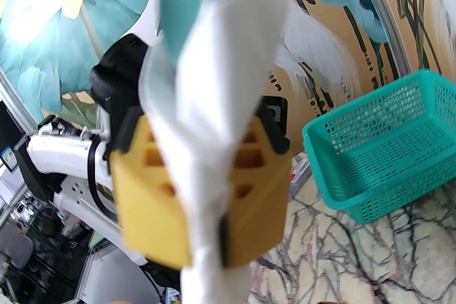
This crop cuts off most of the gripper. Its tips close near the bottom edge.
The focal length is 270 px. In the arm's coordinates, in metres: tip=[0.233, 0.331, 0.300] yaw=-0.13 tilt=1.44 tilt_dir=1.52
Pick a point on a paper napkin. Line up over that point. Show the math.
Paper napkin: pixel (224, 61)
Where the gripper would land: (234, 299)
Gap right in the image ≈ 0.036 m, ignoring height (the point only appears left of the landing spot because of the viewpoint)
Gap up in the image ≈ 0.017 m
Image right, in the arm's axes = (cos(yaw), sin(yaw)) = (cos(-0.13), sin(-0.13)) = (0.992, -0.130)
Image up, in the arm's axes = (-sin(yaw), cos(yaw)) = (0.130, 0.992)
Move = gap right × image right + gap up × image up = 0.036 × (0.992, -0.130) + 0.017 × (0.130, 0.992) = (0.038, 0.012) m
Goal = tip + move = (0.233, 0.331) + (0.038, 0.012) = (0.271, 0.343) m
Distance to move = √(0.038² + 0.012²) = 0.040 m
Lined up already (within 0.02 m)? 0.040 ≥ 0.02, so no
